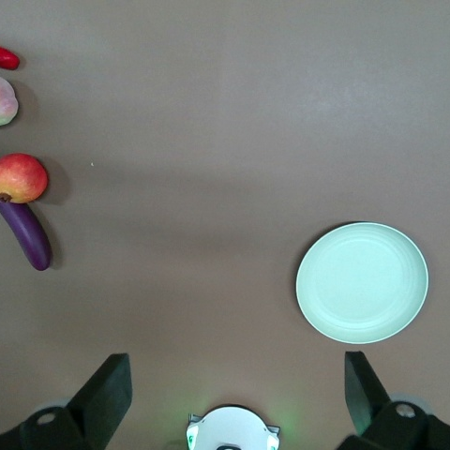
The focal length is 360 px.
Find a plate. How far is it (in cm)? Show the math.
Position in the image: (363, 276)
Opposite edges: (296, 283), (427, 283)
Apparent size = 427 - 296 = 131 px
Actual size ≈ 22.5 cm
Depth = focal length × actual size / apparent size = 360 × 22.5 / 131 = 61.8 cm
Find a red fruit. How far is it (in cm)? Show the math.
Position in the image: (17, 177)
Opposite edges: (17, 153), (17, 202)
Apparent size = 202 - 153 = 49 px
Actual size ≈ 7.9 cm
Depth = focal length × actual size / apparent size = 360 × 7.9 / 49 = 58.0 cm
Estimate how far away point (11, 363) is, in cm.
72.4
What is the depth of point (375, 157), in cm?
58.6
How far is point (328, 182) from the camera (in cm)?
60.1
